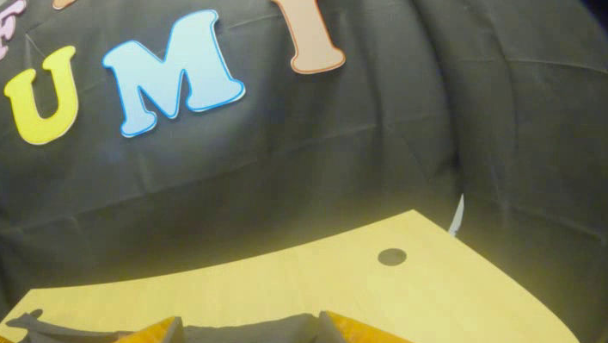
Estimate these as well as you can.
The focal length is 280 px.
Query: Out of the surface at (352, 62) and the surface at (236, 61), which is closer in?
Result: the surface at (236, 61)
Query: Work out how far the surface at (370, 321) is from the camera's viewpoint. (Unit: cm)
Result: approx. 33.2 cm
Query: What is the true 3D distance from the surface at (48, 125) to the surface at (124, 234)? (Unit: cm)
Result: approx. 47.1 cm
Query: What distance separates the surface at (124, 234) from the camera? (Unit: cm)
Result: approx. 64.3 cm
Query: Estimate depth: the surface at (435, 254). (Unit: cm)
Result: approx. 45.9 cm
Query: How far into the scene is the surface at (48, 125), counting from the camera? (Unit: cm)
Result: approx. 55.9 cm
